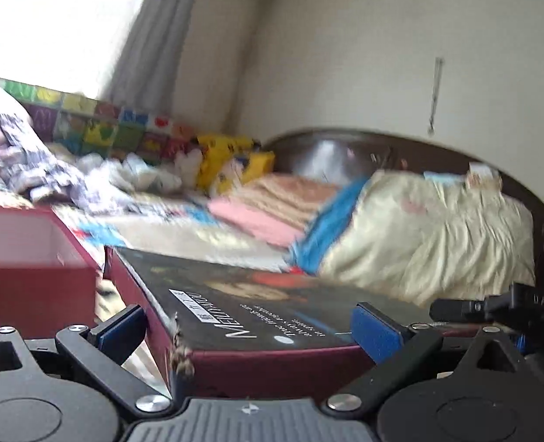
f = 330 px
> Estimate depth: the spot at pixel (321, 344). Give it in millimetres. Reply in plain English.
The spot at pixel (321, 344) has a depth from the camera of 120 mm.
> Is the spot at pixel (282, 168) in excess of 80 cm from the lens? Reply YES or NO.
YES.
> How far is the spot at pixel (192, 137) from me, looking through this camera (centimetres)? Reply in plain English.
The spot at pixel (192, 137) has a depth from the camera of 196.3 cm.
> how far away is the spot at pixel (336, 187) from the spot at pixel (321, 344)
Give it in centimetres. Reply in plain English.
The estimated distance from the spot at pixel (336, 187) to the spot at pixel (321, 344) is 118.0 cm.
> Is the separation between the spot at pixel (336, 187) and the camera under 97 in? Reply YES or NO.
YES.
